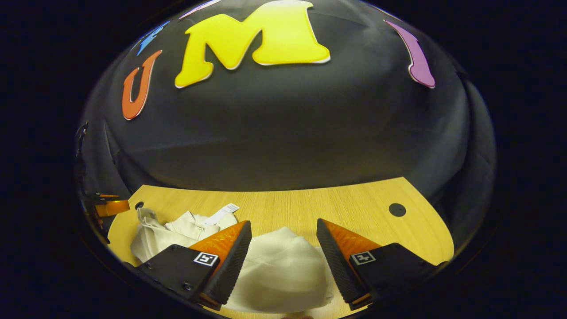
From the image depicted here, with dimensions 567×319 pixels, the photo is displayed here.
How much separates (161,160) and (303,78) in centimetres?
50.6

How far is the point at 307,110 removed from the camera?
27.4 centimetres

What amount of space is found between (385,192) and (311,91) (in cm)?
36.4

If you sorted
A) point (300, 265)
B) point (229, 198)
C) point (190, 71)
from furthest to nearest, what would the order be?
point (229, 198)
point (190, 71)
point (300, 265)

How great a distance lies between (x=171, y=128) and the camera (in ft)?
0.977

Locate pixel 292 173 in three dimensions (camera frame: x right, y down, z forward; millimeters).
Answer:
(22, 30, 368)

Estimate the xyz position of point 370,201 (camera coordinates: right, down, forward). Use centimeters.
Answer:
(22.9, 11.4, 31.3)

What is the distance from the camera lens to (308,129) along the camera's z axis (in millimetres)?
298

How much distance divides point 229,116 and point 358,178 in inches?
15.44

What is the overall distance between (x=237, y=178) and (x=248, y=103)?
0.227 metres

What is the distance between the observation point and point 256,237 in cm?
24.4

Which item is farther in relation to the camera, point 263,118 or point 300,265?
point 263,118

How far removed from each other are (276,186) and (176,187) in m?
0.385

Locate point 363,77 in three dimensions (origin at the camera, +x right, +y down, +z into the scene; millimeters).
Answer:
(172, -211, 218)

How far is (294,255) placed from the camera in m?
0.196

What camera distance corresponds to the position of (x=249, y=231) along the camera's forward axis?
12.9cm

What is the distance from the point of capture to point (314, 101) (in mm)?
261

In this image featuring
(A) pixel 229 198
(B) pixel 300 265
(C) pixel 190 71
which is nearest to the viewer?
(B) pixel 300 265

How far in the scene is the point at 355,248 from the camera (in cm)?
7.5

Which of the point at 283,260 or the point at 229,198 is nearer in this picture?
the point at 283,260

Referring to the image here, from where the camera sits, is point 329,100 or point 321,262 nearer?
point 321,262

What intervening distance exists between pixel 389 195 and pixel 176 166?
0.664 meters

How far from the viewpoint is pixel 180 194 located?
1.281ft
